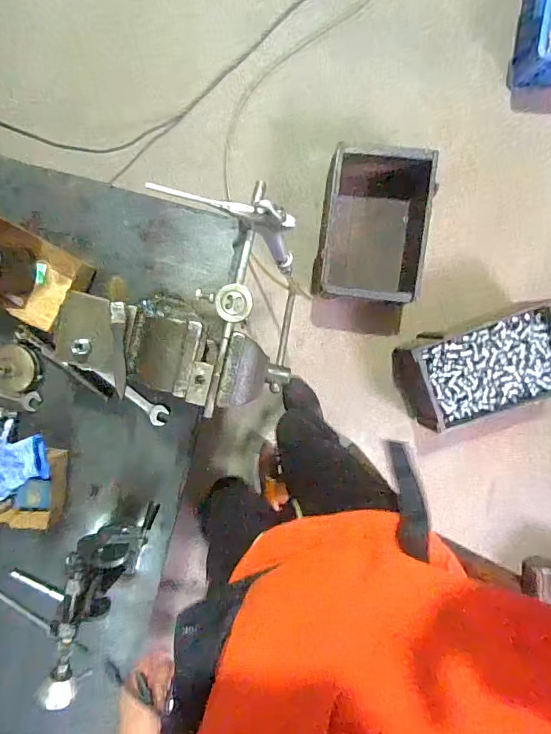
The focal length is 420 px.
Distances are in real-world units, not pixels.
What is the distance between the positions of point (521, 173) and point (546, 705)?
1.457 m

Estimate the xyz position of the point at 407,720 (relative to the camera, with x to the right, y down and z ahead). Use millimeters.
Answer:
(63, 173, 204)

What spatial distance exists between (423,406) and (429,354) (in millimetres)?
210

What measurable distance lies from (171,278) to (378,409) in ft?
2.718

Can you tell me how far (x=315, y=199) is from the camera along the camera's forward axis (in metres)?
1.298

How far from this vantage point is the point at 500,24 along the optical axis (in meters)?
1.200

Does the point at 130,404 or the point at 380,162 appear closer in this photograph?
the point at 130,404

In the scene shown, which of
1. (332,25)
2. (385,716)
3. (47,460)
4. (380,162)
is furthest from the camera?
(332,25)

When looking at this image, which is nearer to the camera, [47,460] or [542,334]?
[47,460]

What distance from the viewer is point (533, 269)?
4.701 feet

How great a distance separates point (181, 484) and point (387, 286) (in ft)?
2.705

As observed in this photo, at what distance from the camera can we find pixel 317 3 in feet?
3.990

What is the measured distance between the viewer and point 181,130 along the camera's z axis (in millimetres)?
1220

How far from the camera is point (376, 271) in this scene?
4.022 feet

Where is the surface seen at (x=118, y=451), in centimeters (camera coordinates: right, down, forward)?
(-26.4, 14.3, 67.1)

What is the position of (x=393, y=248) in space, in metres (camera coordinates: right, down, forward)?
(0.308, -0.312, 1.208)

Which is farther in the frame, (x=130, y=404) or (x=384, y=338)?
(x=384, y=338)

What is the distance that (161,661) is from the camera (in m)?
0.532

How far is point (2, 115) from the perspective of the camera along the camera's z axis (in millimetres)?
1268

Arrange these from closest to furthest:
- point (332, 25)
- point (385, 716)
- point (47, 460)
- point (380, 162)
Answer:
point (385, 716) → point (47, 460) → point (380, 162) → point (332, 25)

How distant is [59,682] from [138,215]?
0.688 metres

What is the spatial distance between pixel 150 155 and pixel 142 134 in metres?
0.093

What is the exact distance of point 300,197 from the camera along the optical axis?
128.1 cm
